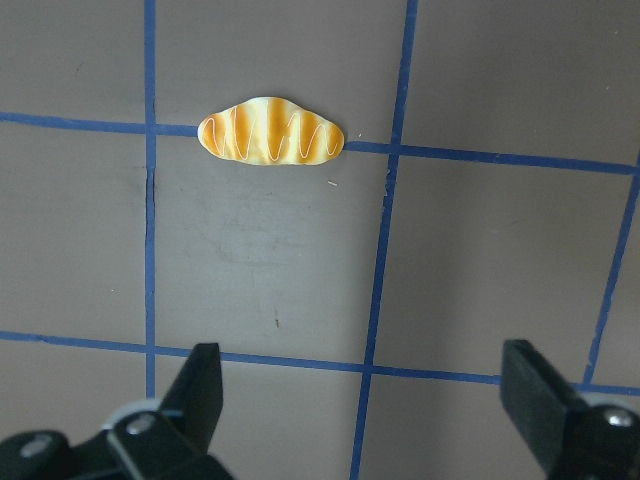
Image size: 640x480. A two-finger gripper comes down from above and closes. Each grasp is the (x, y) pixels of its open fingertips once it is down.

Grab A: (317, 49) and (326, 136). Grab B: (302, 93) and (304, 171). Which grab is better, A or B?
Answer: B

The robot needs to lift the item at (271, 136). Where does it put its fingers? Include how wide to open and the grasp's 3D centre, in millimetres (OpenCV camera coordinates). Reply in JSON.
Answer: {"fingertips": [[271, 86], [274, 174]], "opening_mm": 81, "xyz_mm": [-52, -101, 443]}

